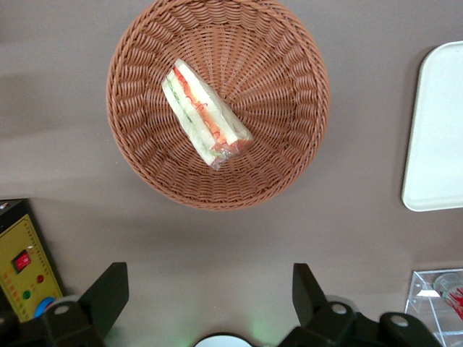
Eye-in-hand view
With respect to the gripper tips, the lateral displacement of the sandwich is 18 mm left.
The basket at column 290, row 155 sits 413 mm from the camera.
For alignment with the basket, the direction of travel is right.
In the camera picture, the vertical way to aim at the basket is up.
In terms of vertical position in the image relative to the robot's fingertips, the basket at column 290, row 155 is further up.
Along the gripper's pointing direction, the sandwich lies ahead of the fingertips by 175 mm.
